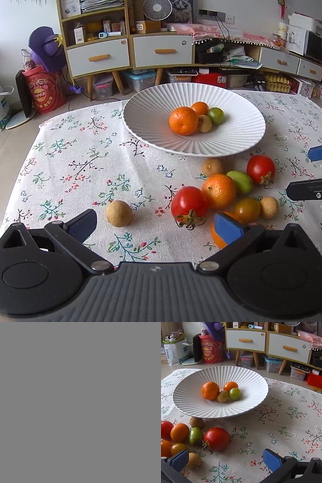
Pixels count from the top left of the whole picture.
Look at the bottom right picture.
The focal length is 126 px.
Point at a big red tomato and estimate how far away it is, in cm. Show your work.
Pixel: (216, 438)
Edge pixels: (209, 429), (225, 448)
Span in the image = √((225 − 209)² + (448 − 429)²) = 25 px
Real span ≈ 3.8 cm
Distance from the camera = focal length × real span ÷ span in the image = 126 × 3.8 ÷ 25 = 19.2 cm
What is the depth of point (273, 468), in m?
0.102
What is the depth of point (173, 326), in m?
1.227
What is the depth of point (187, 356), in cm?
142.8
